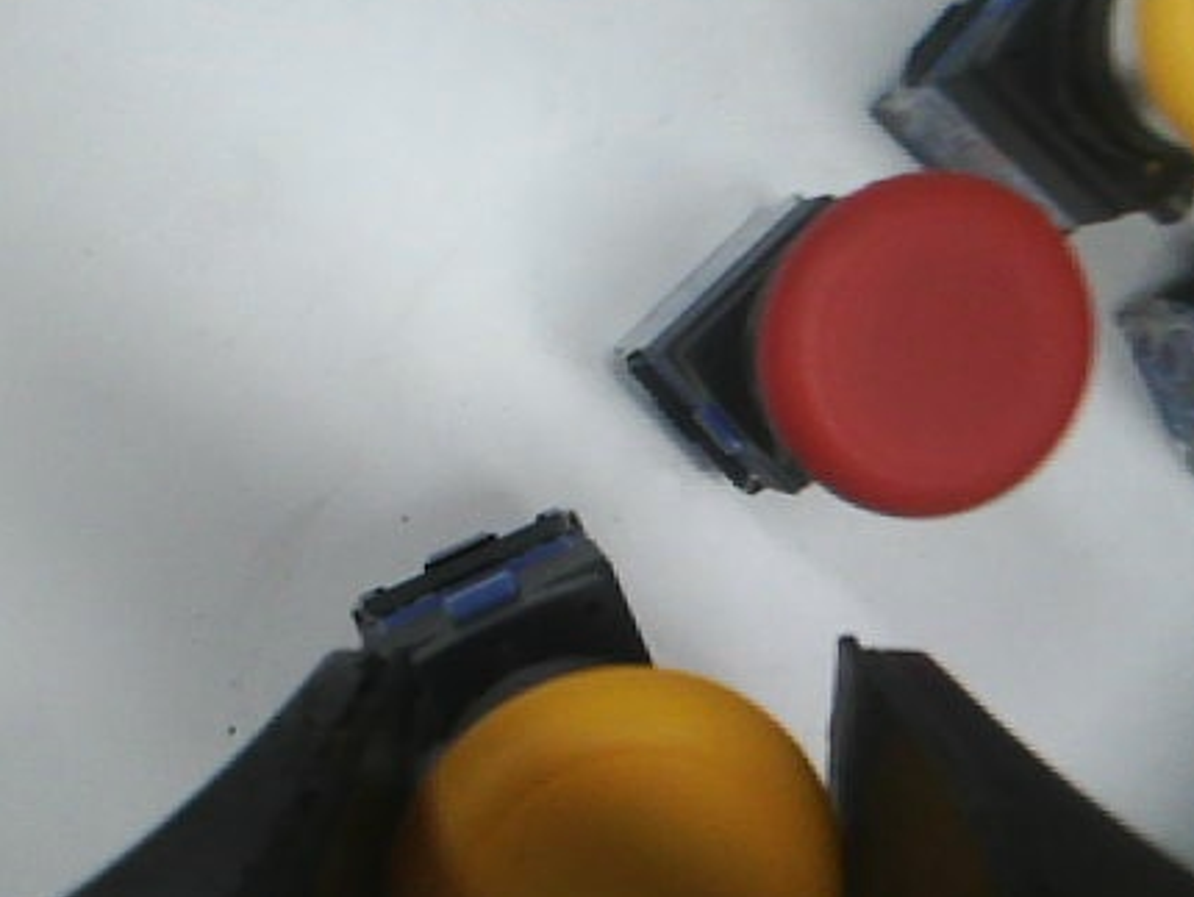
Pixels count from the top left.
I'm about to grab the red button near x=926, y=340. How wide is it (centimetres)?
3.7 centimetres
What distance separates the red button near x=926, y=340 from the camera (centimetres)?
14.5 centimetres
